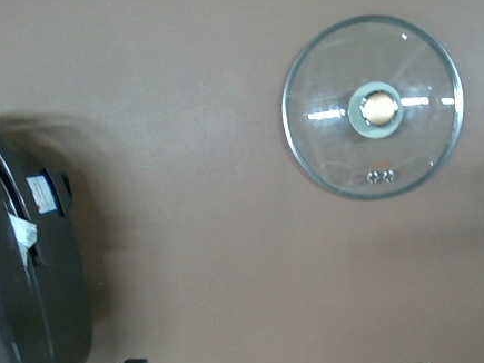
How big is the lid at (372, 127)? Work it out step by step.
Real size ≈ 23.8 cm
Edges: (372, 16), (372, 197)
Apparent size = 197 - 16 = 181 px
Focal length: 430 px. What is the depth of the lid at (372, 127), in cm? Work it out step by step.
Depth = focal length · real size / apparent size = 430 · 23.8 / 181 = 56.5 cm
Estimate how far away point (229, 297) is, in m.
0.632
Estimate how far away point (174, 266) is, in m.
0.624
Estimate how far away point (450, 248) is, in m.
0.614
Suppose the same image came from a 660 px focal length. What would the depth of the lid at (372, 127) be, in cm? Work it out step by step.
Depth = focal length · real size / apparent size = 660 · 23.8 / 181 = 86.8 cm
